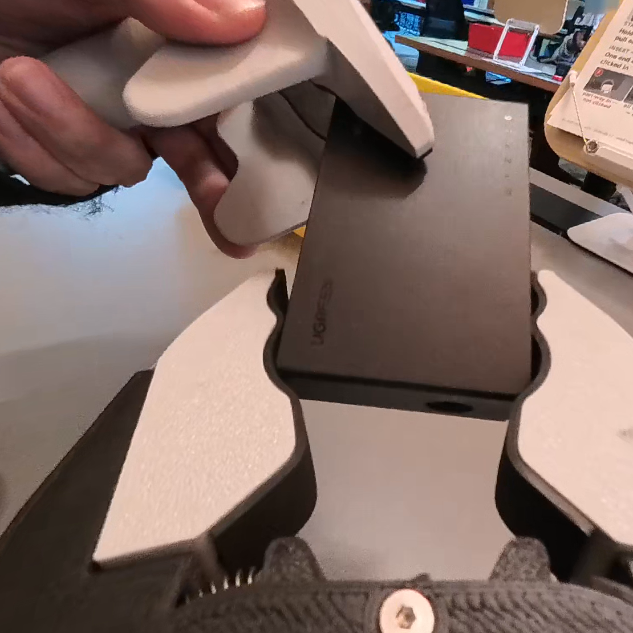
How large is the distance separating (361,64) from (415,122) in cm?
1.8

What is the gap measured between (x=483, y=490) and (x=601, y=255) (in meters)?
0.326

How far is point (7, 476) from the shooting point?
0.727 feet

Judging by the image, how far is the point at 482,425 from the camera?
0.248 metres

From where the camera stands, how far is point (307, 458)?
0.255 feet

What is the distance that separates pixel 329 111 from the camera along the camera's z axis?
0.153 m

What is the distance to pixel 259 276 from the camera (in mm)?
124

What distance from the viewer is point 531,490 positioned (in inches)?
2.57

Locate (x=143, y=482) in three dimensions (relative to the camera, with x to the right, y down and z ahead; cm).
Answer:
(-2.5, 2.4, 7.6)

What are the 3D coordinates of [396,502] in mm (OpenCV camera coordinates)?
(38, 86, 212)

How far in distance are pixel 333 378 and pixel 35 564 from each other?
0.051 meters

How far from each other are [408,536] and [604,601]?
16.5 centimetres

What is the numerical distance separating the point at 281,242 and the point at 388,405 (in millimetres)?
300

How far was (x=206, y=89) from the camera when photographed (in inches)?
4.36

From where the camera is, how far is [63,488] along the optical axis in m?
0.077

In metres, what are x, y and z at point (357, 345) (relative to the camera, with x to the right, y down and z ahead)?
(0.009, 0.006, 0.096)

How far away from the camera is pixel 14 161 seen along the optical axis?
162 mm
